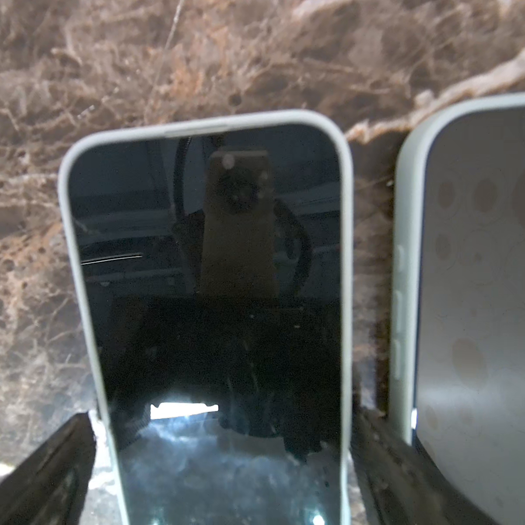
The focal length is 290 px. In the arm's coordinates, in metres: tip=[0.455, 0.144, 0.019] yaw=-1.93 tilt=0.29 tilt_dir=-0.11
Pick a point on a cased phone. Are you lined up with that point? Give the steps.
Cased phone: pixel (213, 272)
Going straight down, the gripper lands at: (220, 428)
Gap right in the picture ≈ -0.002 m
Gap up in the picture ≈ 0.048 m
Picture right, in the arm's axes = (cos(yaw), sin(yaw)) = (cos(-1.93), sin(-1.93)) = (-0.352, -0.936)
Picture up, in the arm's axes = (-sin(yaw), cos(yaw)) = (0.936, -0.352)
Move = gap right · picture right + gap up · picture up = -0.002 · (-0.352, -0.936) + 0.048 · (0.936, -0.352) = (0.046, -0.015) m
New position = tip + move = (0.455, 0.144) + (0.046, -0.015) = (0.501, 0.129) m
Length of the move = √(0.046² + (-0.015)²) = 0.048 m
Lined up (within 0.02 m)? 0.048 ≥ 0.02, so no
